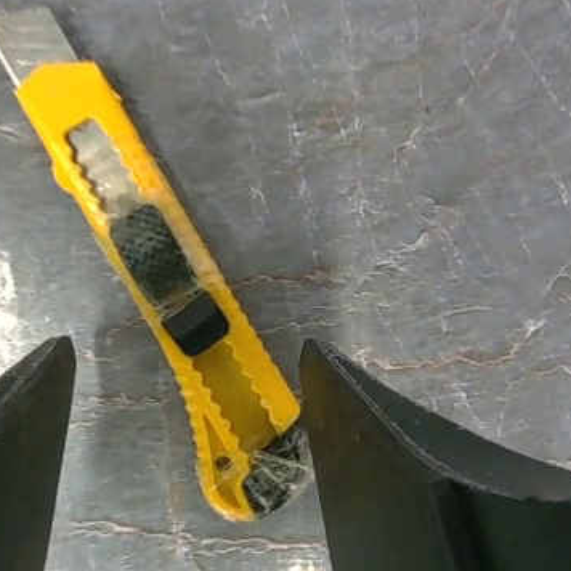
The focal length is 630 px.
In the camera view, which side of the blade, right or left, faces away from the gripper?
left
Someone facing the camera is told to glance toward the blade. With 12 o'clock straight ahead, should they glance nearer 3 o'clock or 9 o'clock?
3 o'clock
